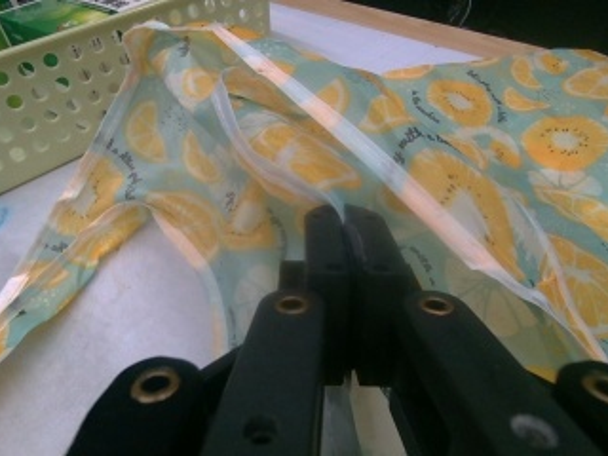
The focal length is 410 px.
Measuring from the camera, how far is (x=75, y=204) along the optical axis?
22.5cm

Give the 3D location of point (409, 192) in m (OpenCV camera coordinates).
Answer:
(0.033, -0.011, 0.127)

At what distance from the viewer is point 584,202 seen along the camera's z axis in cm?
22.7

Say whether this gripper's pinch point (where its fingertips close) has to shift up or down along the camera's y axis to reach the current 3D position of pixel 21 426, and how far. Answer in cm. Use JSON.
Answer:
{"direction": "down", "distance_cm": 7.2}

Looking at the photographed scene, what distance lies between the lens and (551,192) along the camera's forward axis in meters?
0.23

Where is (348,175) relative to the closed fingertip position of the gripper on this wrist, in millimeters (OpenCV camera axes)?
(5, -26, 22)

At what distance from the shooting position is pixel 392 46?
38.7 centimetres

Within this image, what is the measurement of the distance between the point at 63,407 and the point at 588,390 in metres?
0.18

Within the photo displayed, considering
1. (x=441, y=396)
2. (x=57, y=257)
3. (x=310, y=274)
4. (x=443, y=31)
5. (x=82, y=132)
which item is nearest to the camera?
(x=441, y=396)

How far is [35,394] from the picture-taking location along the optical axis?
17.5 centimetres

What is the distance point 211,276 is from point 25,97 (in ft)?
0.55

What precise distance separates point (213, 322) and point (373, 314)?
4.95 inches

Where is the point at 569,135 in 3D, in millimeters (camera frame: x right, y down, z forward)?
(167, -58, 258)

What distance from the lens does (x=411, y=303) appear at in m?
0.07

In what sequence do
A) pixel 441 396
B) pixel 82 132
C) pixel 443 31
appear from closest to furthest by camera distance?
pixel 441 396
pixel 82 132
pixel 443 31

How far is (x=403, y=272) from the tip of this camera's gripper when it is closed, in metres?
0.03

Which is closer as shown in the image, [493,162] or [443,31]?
[493,162]

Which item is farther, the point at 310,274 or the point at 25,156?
the point at 25,156

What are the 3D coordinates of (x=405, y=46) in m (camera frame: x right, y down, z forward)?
(0.096, -0.170, 0.385)

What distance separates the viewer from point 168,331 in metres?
0.19

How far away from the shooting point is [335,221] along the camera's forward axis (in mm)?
105

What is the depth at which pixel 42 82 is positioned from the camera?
9.81 inches

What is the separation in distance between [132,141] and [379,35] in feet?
1.01

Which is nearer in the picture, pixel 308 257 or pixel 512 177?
pixel 308 257

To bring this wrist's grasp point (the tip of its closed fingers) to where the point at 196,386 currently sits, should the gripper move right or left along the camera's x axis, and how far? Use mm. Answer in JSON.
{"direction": "left", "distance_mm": 25}

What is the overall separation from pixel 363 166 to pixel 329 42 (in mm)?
317

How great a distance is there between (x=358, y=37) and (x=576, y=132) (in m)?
0.24
